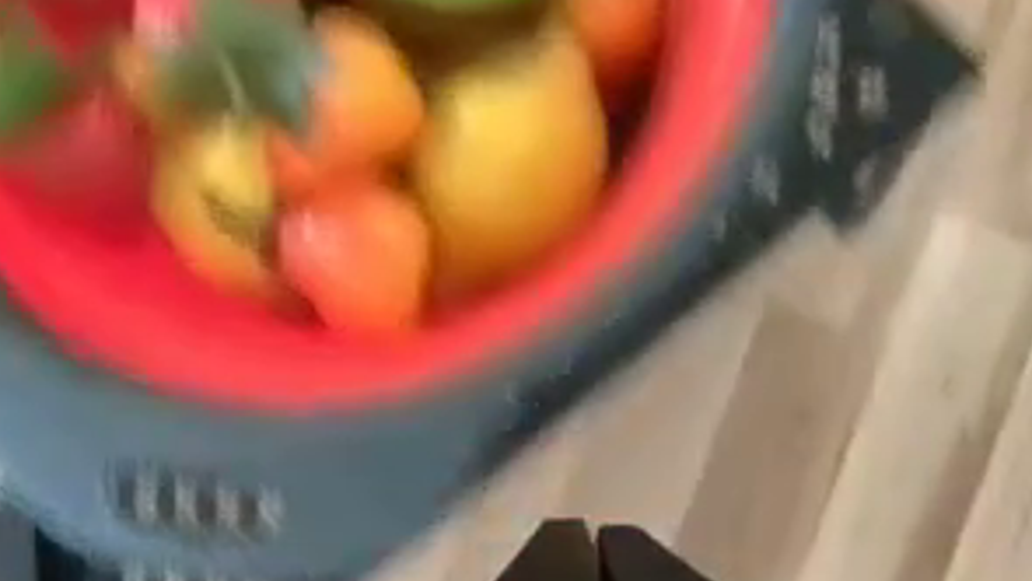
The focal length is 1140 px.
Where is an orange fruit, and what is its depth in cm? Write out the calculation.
Pixel: (355, 232)
Edges: (355, 183), (355, 334)
Size in pixels = 334 − 183 = 151 px
Actual size ≈ 3.1 cm
Depth = focal length × actual size / size in pixels = 1140 × 3.1 / 151 = 23.4 cm
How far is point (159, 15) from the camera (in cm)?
22.2
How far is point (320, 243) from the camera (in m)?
0.23
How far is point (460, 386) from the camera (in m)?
0.20
